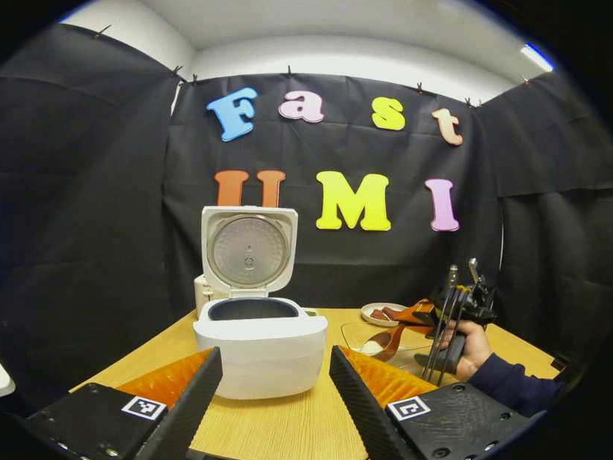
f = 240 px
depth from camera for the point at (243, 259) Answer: Somewhere near 21.2 in.
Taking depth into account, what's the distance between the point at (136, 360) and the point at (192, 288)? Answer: Estimated: 22.9 in.
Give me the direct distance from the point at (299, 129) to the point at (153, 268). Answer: Around 36.6 in, point to point.
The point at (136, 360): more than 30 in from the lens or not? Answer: Nope.
